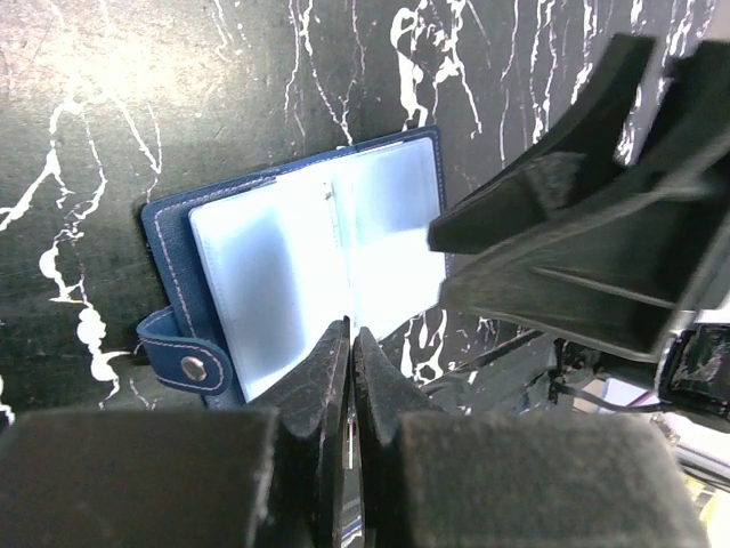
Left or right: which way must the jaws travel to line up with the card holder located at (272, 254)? Left.
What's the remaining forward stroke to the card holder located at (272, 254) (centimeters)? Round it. 4cm.
